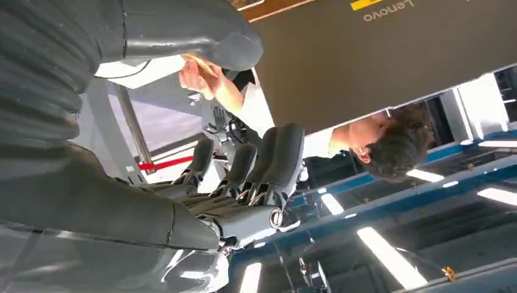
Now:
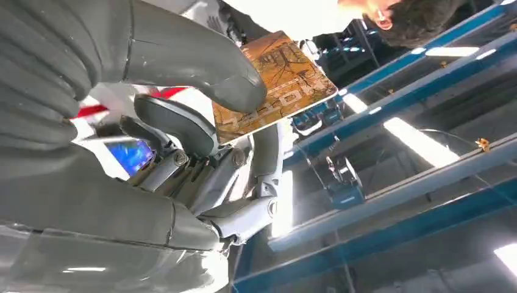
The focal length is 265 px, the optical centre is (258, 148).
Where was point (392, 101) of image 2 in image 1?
[367, 209]
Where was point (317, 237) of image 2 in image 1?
out of view
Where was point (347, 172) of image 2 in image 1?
[318, 278]
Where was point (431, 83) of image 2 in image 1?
[403, 201]
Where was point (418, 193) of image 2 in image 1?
out of view
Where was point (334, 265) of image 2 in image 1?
out of view
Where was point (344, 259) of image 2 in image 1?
out of view
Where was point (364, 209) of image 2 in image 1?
out of view
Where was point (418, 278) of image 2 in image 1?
out of view
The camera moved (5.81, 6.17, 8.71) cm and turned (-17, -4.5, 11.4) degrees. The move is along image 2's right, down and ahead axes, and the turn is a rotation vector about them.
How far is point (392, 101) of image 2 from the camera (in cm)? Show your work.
Match in image 1: (367, 209)
Lens distortion: small
Without the rotation = (367, 209) rotated by (17, 4.5, -11.4) degrees = (393, 105)
Shift in y = 105 - 101 = 4 px, too small to triangulate
Depth ~ 349.0 cm
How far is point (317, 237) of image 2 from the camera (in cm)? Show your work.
Match in image 1: out of view, so can't triangulate
Depth ~ 237.3 cm
